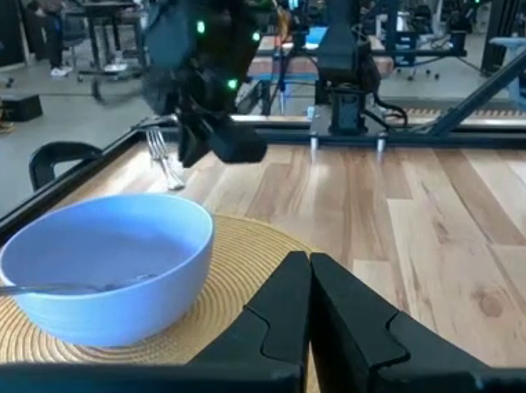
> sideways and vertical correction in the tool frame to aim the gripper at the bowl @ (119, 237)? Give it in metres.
left by 0.155; down by 0.118
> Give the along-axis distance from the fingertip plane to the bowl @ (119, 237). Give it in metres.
0.281
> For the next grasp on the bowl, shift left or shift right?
left
